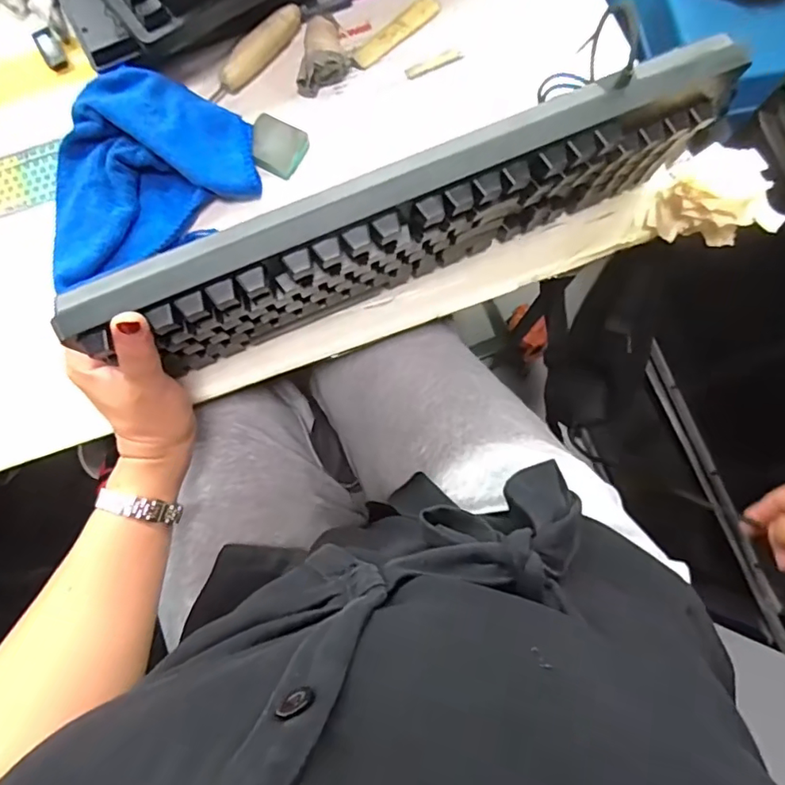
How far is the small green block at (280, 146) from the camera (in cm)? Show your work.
Endpoints: (252, 128), (305, 155)
True size ≈ 5.1 cm
Size in the image = √((305 - 252)² + (155 - 128)²) = 59 px
Focal length ≈ 550 px
Distance from the camera = focal length × true size / size in the image = 550 × 5.1 / 59 = 47.5 cm
